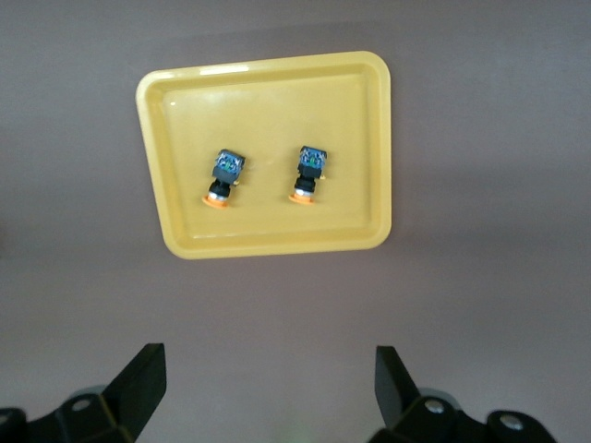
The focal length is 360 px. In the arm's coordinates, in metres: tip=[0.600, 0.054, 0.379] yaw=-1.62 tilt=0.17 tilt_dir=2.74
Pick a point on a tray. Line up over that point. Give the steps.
Tray: at (175, 231)
Where the gripper would land: (301, 199)
Offset right in the image ~ -0.188 m
Offset up in the image ~ -0.050 m
Image right, in the arm's axes = (cos(yaw), sin(yaw)) = (cos(-1.62), sin(-1.62)) = (-0.049, -0.999)
Image up, in the arm's axes = (-sin(yaw), cos(yaw)) = (0.999, -0.049)
Move = offset right * image right + offset up * image up = -0.188 * (-0.049, -0.999) + (-0.050) * (0.999, -0.049) = (-0.041, 0.190) m
Goal = tip + move = (0.600, 0.054) + (-0.041, 0.190) = (0.559, 0.244) m
Distance to move = sqrt((-0.041)**2 + 0.190**2) = 0.194 m
Lined up before the move (within 0.02 m)? 0.194 >= 0.02, so no
